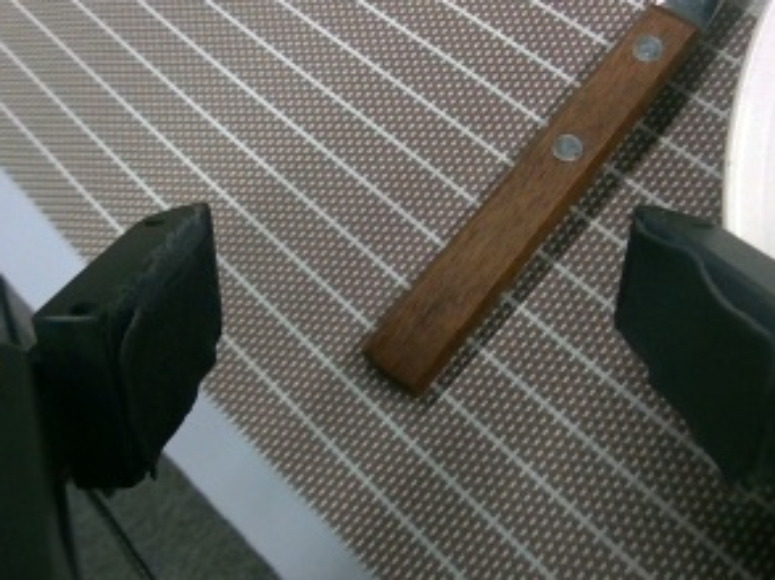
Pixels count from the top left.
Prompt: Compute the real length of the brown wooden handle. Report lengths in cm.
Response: 10.1

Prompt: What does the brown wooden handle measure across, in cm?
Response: 1.5

